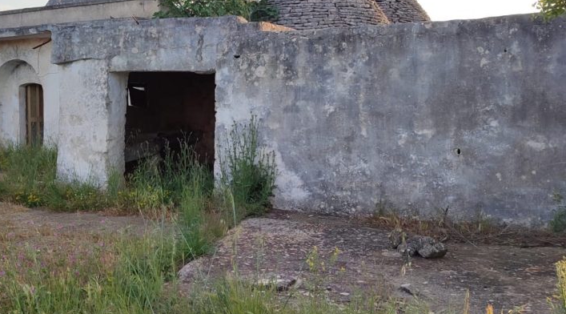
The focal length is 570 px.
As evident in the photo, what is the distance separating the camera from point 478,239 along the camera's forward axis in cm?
498

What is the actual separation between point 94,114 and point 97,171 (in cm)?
70

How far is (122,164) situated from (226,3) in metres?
5.74

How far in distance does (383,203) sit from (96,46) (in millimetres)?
3894

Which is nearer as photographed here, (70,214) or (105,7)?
(70,214)

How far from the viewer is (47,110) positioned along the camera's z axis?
421 inches

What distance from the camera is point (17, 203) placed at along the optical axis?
6860mm

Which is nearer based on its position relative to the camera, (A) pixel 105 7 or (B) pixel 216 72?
(B) pixel 216 72

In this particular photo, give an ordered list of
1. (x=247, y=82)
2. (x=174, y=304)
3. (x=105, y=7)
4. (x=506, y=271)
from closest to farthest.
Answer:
(x=174, y=304) → (x=506, y=271) → (x=247, y=82) → (x=105, y=7)

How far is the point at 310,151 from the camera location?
587cm

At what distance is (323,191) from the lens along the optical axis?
19.1 feet

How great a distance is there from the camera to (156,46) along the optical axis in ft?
21.2

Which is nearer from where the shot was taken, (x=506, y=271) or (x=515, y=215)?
(x=506, y=271)

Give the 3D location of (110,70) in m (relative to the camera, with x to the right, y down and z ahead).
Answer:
(-2.10, -1.05, 6.69)

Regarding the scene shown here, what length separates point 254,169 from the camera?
6.08m

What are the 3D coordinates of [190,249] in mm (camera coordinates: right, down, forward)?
(-697, 688, 4251)

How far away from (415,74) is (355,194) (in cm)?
128

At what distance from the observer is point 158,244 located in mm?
4116

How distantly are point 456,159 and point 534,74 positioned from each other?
974mm

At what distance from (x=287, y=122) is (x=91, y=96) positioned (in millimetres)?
2582

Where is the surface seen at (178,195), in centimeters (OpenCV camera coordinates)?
(-117, 43, 633)

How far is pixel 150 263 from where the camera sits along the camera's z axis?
11.8 ft

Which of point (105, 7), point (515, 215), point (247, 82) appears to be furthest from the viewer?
point (105, 7)
